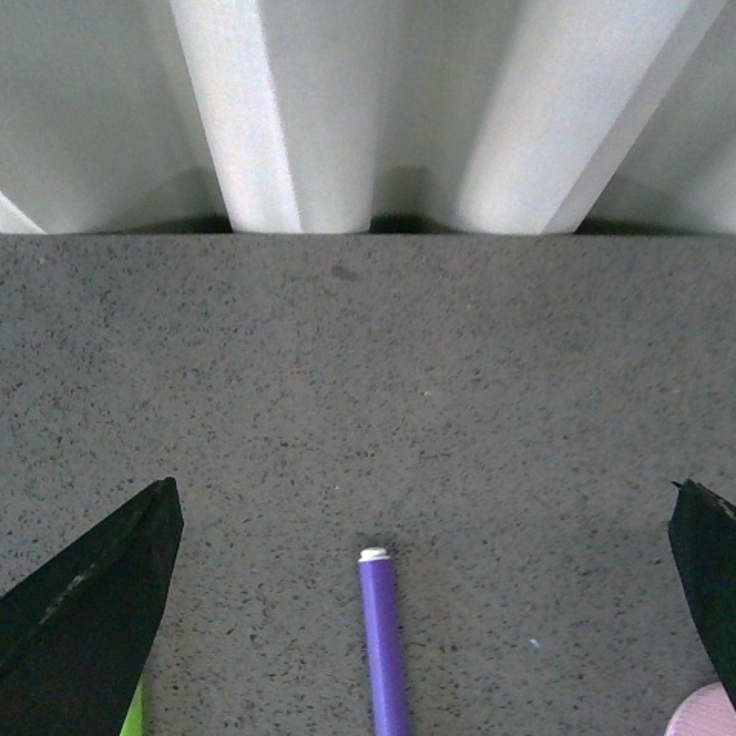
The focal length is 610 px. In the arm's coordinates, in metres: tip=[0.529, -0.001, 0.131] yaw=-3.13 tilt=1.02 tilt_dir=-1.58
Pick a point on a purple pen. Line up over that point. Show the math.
Purple pen: at (374, 563)
Spot straight below the gripper: (361, 637)
Gap right in the image: about 0.005 m
Gap up in the image: about 0.032 m
Image right, in the arm's axes = (cos(yaw), sin(yaw)) = (cos(-3.13), sin(-3.13)) = (-1.000, -0.012)
Image up, in the arm's axes = (-sin(yaw), cos(yaw)) = (0.012, -1.000)
Move = gap right * image right + gap up * image up = 0.005 * (-1.000, -0.012) + 0.032 * (0.012, -1.000) = (-0.005, -0.032) m
New position = tip + move = (0.529, -0.001) + (-0.005, -0.032) = (0.524, -0.033) m
Length of the move = sqrt((-0.005)^2 + (-0.032)^2) = 0.032 m
Lined up before moving (within 0.02 m)? 0.032 >= 0.02, so no
